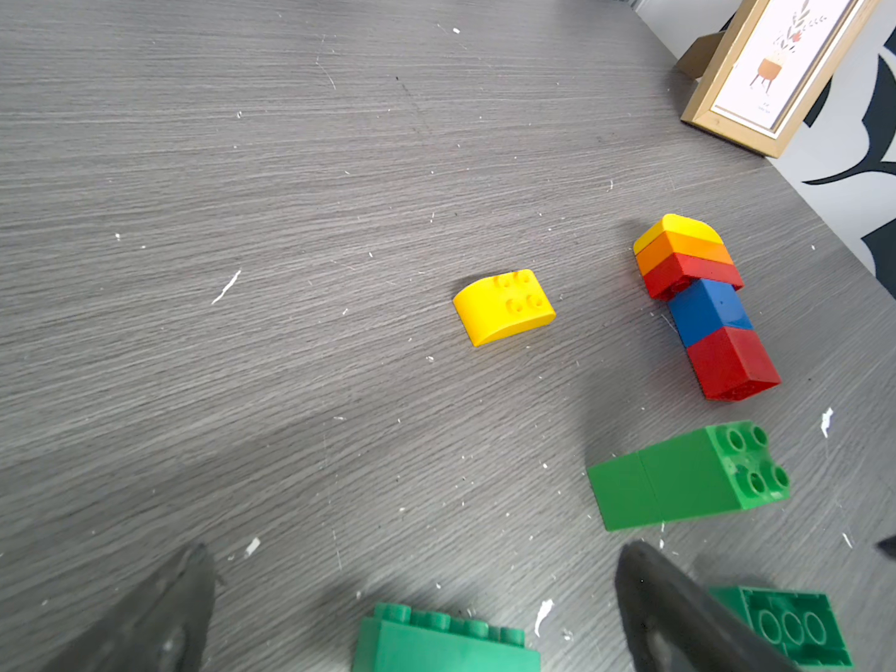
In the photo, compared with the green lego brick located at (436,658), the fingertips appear higher.
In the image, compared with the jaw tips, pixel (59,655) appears lower.
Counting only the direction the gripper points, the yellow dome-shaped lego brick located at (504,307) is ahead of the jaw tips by 165 millimetres.
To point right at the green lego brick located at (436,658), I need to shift 10 millimetres right and 71 millimetres down.
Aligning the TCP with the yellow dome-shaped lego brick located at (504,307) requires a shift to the right.
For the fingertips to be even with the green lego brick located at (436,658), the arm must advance 19 millimetres.
